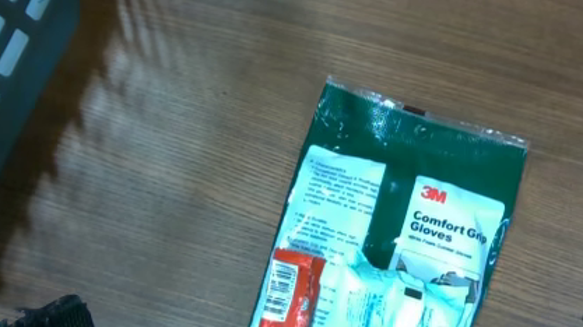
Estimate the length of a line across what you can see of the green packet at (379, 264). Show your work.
True size ≈ 13.5 cm
Endpoints: (278, 233), (482, 297)
Size in the image = sqrt((482 - 278)^2 + (297 - 233)^2) = 214 px
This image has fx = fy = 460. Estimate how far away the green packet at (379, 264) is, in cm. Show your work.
Depth = focal length * true size / size in the image = 460 * 13.5 / 214 = 29.0 cm
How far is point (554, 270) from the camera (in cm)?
29.3
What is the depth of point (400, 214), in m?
0.292
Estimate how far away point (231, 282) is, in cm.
28.5
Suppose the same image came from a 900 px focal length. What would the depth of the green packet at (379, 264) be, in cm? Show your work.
Depth = focal length * true size / size in the image = 900 * 13.5 / 214 = 56.8 cm
